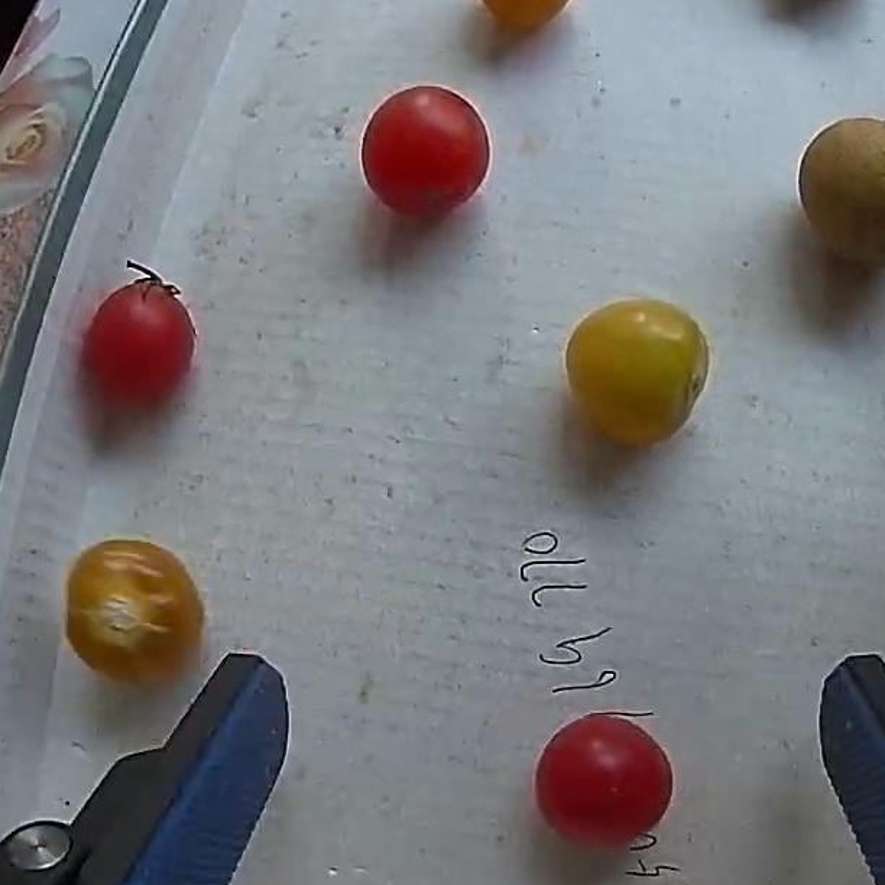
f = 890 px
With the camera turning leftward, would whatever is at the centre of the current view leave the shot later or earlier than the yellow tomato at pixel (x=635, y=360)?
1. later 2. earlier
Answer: 1
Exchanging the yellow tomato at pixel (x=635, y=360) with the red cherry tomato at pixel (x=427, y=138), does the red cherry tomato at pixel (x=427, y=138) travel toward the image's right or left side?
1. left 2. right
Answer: 2
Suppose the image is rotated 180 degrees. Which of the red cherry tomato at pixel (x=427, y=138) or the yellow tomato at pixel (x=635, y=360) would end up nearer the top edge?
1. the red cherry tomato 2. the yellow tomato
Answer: 2
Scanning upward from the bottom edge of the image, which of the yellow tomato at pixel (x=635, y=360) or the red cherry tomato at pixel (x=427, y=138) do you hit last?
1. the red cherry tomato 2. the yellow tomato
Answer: 1
